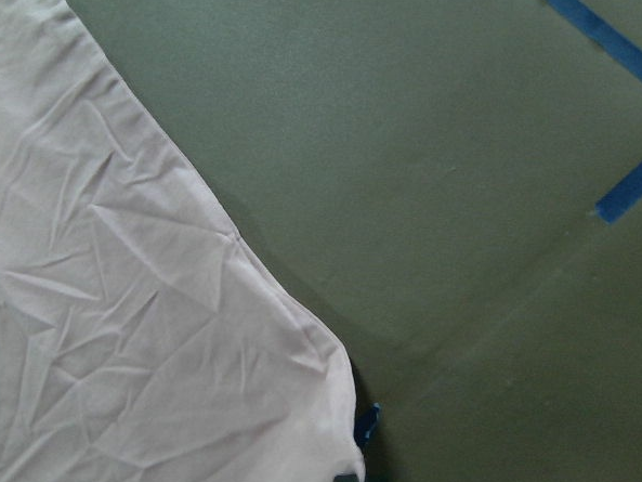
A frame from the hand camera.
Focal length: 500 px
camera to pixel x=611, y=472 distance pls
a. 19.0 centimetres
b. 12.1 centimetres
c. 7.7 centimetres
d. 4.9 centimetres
a
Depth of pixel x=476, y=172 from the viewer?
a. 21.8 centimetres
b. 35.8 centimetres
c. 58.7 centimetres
a
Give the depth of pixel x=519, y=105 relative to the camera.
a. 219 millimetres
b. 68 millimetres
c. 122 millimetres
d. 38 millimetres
a
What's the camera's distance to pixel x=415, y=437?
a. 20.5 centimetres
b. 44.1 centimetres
a
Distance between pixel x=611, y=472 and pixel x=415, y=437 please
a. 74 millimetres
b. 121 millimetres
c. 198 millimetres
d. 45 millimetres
a
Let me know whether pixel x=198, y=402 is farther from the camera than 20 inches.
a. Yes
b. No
b
